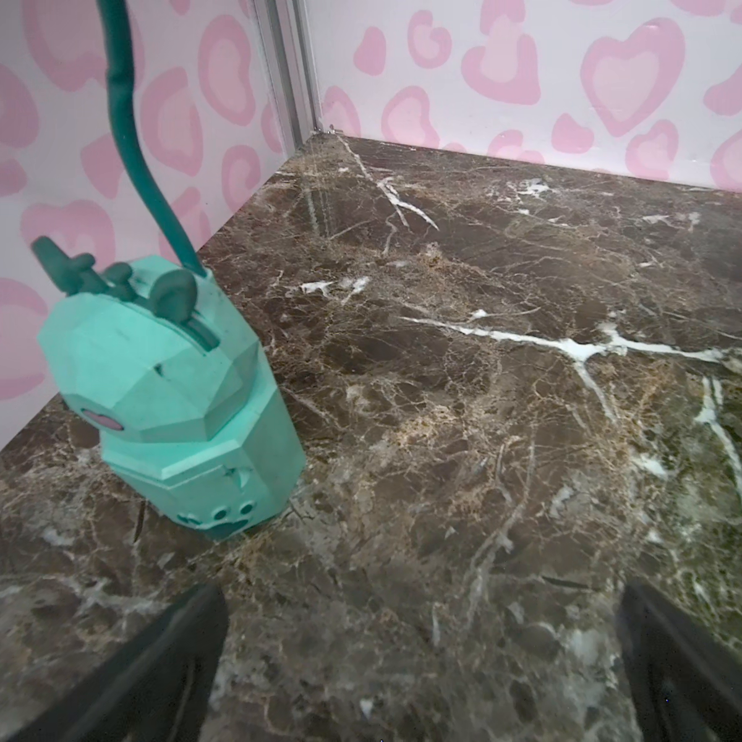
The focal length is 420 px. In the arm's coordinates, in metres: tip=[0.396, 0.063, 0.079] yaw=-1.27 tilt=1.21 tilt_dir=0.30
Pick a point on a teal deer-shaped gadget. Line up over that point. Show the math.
Teal deer-shaped gadget: at (174, 411)
Where the gripper would land: (424, 663)
Offset right in the image: about -0.069 m
Offset up in the image: about 0.043 m
Image right, in the arm's axes = (cos(yaw), sin(yaw)) = (cos(-1.27), sin(-1.27)) = (0.296, -0.955)
Image up, in the arm's axes = (-sin(yaw), cos(yaw)) = (0.955, 0.296)
Move = offset right * image right + offset up * image up = -0.069 * (0.296, -0.955) + 0.043 * (0.955, 0.296) = (0.021, 0.079) m
Goal = tip + move = (0.396, 0.063) + (0.021, 0.079) = (0.417, 0.142) m
Distance to move = sqrt(0.021^2 + 0.079^2) = 0.082 m
Lined up before the move (within 0.02 m)? 0.082 >= 0.02, so no
